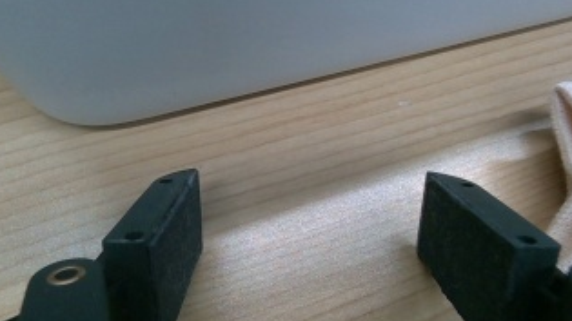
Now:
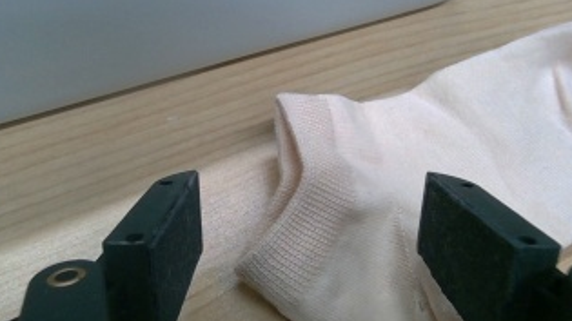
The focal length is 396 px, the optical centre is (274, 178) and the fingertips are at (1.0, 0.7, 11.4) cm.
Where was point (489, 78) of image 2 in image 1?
out of view
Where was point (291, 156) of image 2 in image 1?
out of view
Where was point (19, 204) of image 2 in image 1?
[258, 182]
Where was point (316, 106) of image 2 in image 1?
out of view
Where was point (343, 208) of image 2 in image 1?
out of view
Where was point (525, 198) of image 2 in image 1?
out of view
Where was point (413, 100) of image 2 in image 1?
out of view
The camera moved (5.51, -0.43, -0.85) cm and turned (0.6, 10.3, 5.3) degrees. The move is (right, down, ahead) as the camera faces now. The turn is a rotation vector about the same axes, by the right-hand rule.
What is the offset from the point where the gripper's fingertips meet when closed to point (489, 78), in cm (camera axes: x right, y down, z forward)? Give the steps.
In image 1: out of view, so can't triangulate
Depth by eye ~ 15.7 cm
Right of the camera = (x - centre x) * depth / focal length = (489 - 274) * 15.7 / 396 = 8.5 cm
Down from the camera = (y - centre y) * depth / focal length = (78 - 178) * 15.7 / 396 = -4.0 cm
From the fingertips = (right, down, depth) - fingertips = (8.5, -4.0, 15.7) - (1.0, 0.7, 11.4) = (7.5, -4.7, 4.3) cm
Between the fingers? no
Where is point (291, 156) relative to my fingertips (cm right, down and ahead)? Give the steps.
In image 1: out of view, so can't triangulate
Depth by eye ~ 12.2 cm
Right of the camera = (x - centre x) * depth / focal length = (291 - 274) * 12.2 / 396 = 0.5 cm
Down from the camera = (y - centre y) * depth / focal length = (156 - 178) * 12.2 / 396 = -0.7 cm
From the fingertips = (right, down, depth) - fingertips = (0.5, -0.7, 12.2) - (1.0, 0.7, 11.4) = (-0.5, -1.4, 0.8) cm
Between the fingers? maybe
